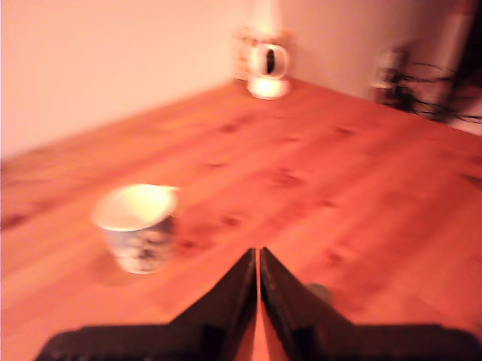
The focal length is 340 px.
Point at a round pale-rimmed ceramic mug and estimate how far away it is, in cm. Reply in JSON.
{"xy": [132, 214], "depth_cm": 44.4}
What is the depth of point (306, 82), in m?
0.885
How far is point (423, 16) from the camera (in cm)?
130.5
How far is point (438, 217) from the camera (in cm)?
47.1
